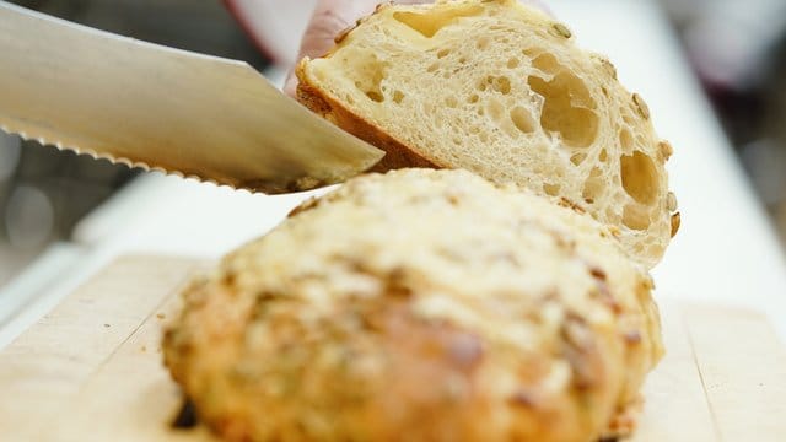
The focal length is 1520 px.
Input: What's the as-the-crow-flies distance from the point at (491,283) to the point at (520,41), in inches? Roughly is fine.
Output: About 4 in apart.
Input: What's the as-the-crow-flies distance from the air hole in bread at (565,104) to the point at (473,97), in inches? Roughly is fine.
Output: About 1 in apart.
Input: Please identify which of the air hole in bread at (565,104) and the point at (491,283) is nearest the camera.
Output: Should be the point at (491,283).
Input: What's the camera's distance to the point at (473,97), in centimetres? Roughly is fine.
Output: About 36 cm from the camera.
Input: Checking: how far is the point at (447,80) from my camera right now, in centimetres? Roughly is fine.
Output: Its depth is about 36 cm.
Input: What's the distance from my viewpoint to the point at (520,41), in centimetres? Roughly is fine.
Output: The depth is 35 cm.
